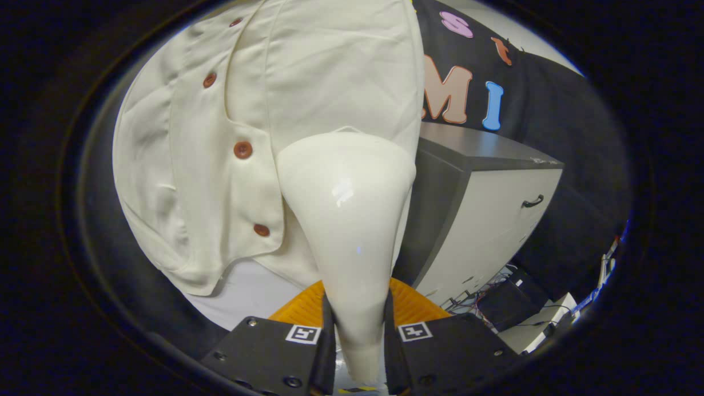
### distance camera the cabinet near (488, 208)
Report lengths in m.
0.183 m

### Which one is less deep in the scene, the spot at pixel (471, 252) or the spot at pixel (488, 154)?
the spot at pixel (488, 154)

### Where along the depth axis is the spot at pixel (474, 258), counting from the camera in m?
0.264 m

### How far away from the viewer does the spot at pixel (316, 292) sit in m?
0.114 m

